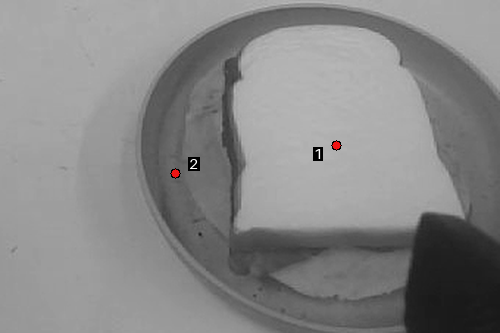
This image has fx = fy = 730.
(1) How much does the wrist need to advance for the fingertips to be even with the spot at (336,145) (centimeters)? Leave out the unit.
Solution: 23.2
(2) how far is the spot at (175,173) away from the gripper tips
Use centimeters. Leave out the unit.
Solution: 29.3
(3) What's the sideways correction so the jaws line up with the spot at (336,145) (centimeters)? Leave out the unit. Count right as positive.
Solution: 8.2
